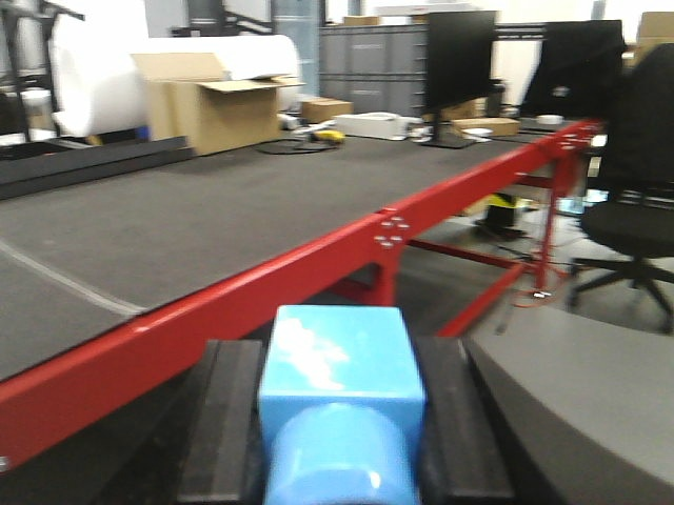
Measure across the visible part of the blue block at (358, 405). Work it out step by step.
Physical size ≈ 3.0 cm
Edge pixels: (258, 405), (425, 405)
Size in the image = 425 − 258 = 167 px
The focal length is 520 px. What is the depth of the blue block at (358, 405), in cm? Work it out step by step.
Distance = focal length × physical size ÷ size in the image = 520 × 3.0 ÷ 167 = 9.3 cm
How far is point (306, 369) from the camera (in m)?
0.099
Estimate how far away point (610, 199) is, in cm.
239.1
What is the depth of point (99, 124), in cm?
186.7
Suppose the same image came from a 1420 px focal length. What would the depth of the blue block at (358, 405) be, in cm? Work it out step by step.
Distance = focal length × physical size ÷ size in the image = 1420 × 3.0 ÷ 167 = 25.5 cm
